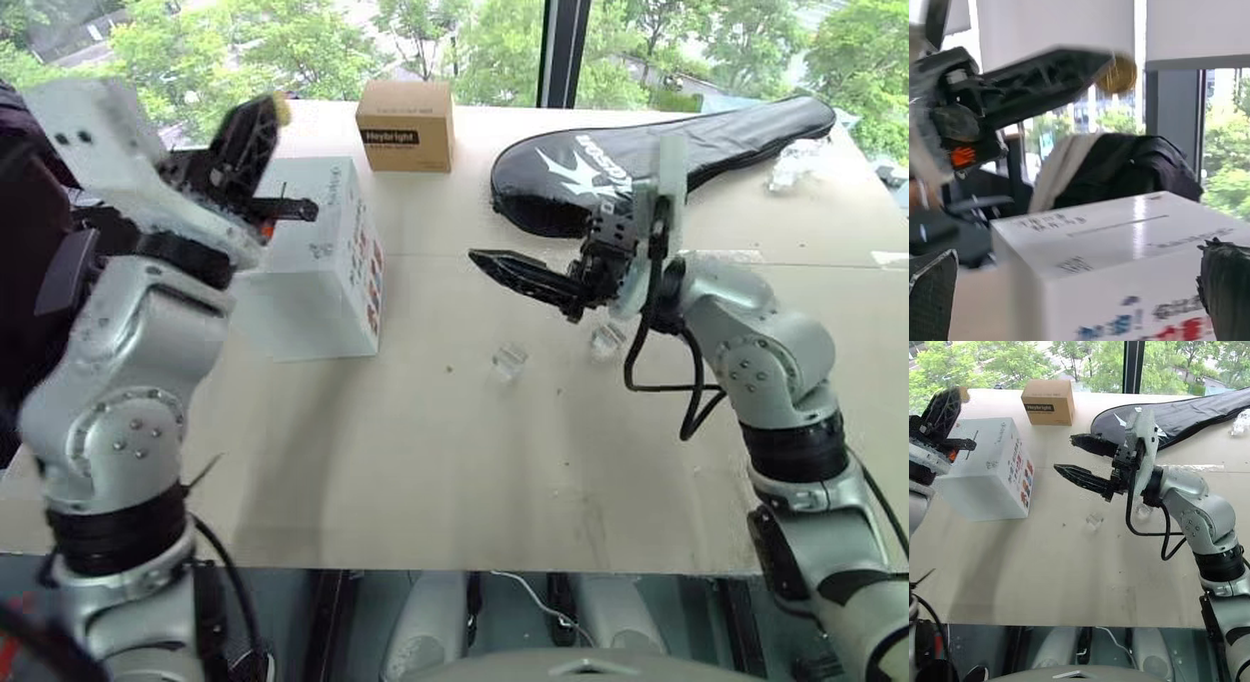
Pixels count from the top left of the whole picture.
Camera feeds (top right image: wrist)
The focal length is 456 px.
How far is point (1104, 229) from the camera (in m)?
0.29
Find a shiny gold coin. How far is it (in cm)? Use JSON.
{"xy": [1116, 74], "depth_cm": 24.7}
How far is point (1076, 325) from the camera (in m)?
0.25
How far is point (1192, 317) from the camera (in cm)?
26.8
